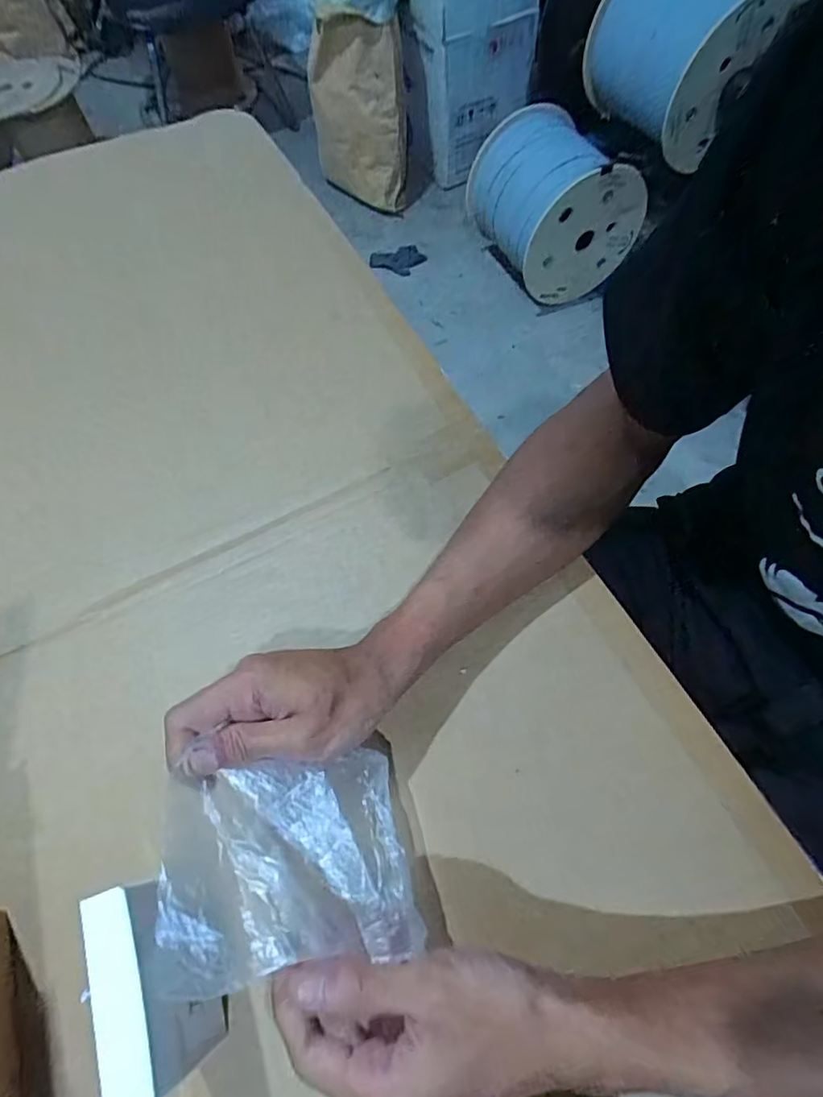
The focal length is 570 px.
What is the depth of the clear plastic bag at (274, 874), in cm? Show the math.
Opposite edges: (156, 911), (413, 862)
Real size ≈ 13.6 cm
Apparent size = √((413 - 156)² + (911 - 862)²) = 262 px
Distance from the camera = focal length × real size / apparent size = 570 × 13.6 / 262 = 29.6 cm
